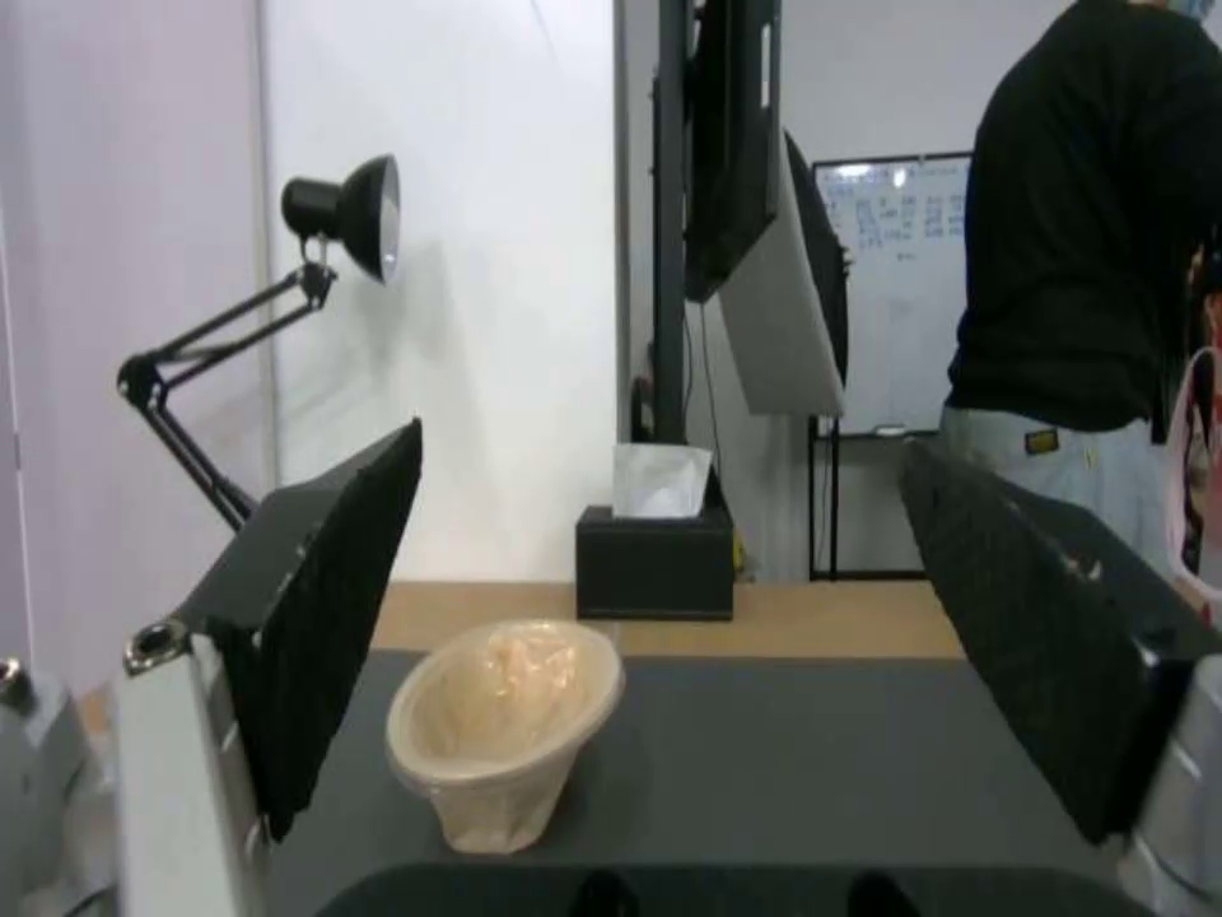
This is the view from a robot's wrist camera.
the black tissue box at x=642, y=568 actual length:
0.193 m
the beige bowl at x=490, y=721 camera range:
0.485 m
